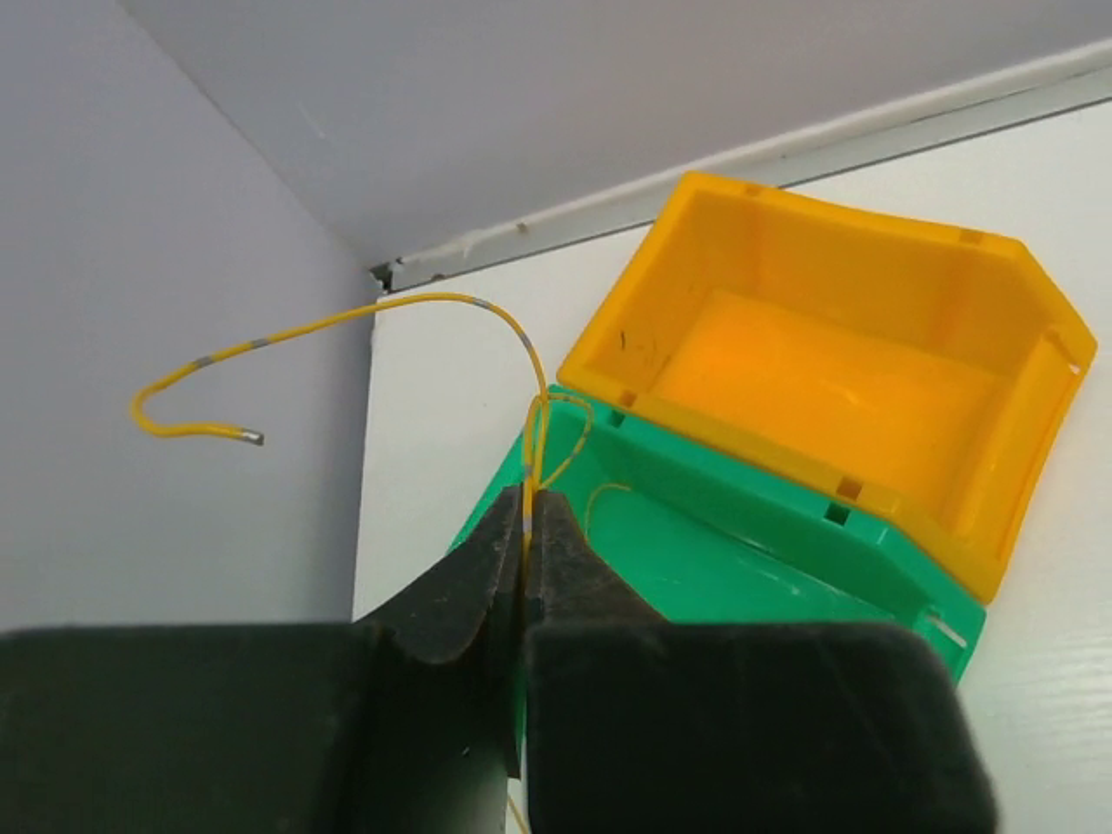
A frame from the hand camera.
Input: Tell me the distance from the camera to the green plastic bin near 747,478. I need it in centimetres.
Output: 24.3
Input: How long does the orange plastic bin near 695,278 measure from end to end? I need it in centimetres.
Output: 18.1
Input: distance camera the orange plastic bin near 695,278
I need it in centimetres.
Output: 34.3
